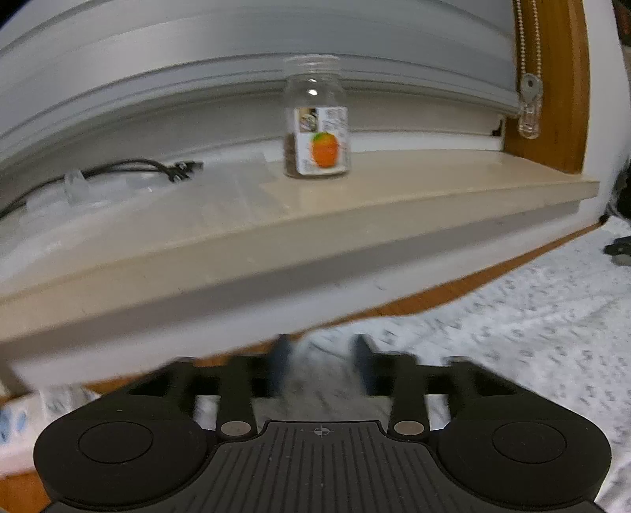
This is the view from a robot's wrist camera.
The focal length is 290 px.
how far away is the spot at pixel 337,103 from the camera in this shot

179mm

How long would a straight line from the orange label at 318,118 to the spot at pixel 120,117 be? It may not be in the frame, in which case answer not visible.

146mm

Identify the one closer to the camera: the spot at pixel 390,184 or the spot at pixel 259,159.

the spot at pixel 390,184

